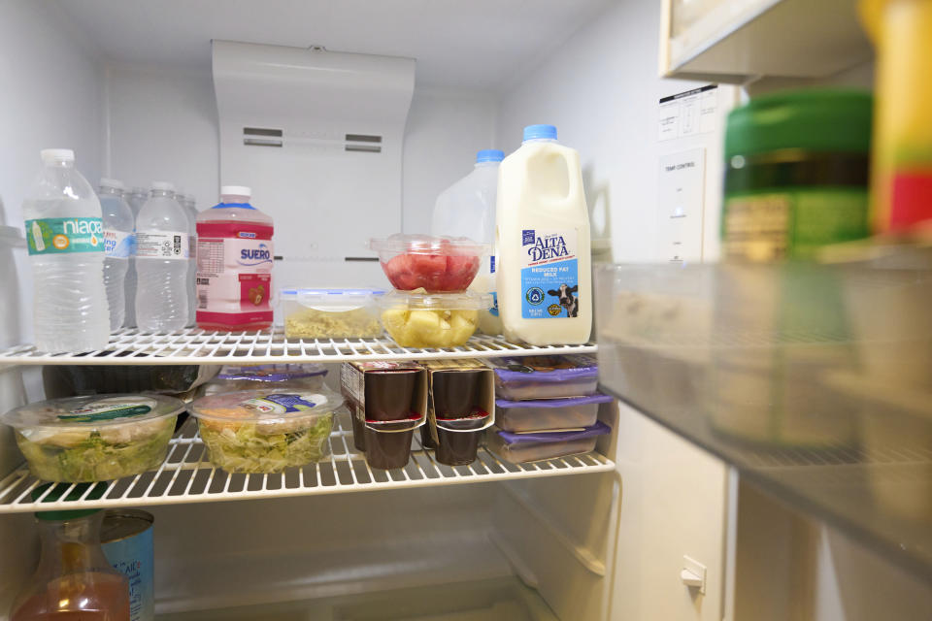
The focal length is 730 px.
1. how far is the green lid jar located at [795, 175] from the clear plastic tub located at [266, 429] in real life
567 millimeters.
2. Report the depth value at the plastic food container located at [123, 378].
848 millimeters.
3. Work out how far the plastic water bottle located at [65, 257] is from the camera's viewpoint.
723 millimeters.
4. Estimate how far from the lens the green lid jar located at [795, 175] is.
363 millimeters.
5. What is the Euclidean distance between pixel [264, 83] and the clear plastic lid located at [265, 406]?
433 millimeters.
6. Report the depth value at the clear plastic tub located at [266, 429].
749 millimeters.
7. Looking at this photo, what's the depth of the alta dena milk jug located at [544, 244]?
812 millimeters.
